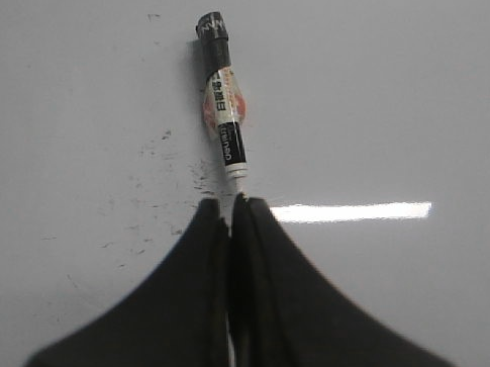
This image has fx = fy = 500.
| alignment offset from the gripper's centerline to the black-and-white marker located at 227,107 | Left 0.1 inches / down 1.4 inches. |
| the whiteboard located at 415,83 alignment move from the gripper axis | Right 5.4 inches / down 1.2 inches. |
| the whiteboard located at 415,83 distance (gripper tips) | 11.4 inches. |
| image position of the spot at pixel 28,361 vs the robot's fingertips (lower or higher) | Lower. |
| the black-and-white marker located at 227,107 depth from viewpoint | 13.2 inches. |
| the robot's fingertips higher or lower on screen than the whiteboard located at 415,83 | Lower. |
